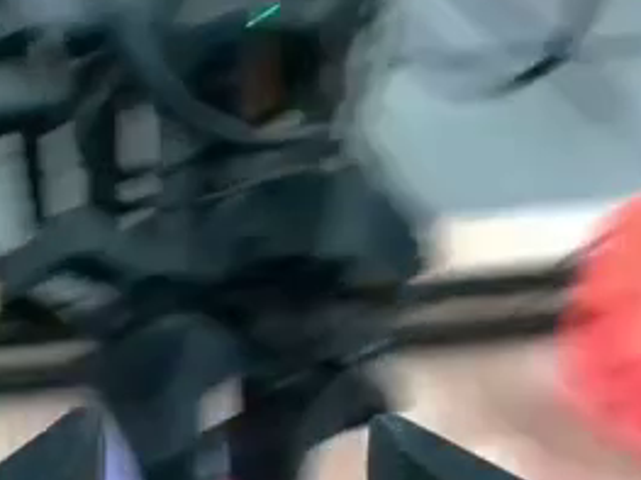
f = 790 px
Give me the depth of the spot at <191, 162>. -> about 30.6 centimetres
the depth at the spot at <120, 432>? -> about 26.5 centimetres
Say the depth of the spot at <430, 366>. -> about 69.2 centimetres
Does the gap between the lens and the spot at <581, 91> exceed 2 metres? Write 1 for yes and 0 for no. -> 1
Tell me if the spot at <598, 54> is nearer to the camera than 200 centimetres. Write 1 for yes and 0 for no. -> 0
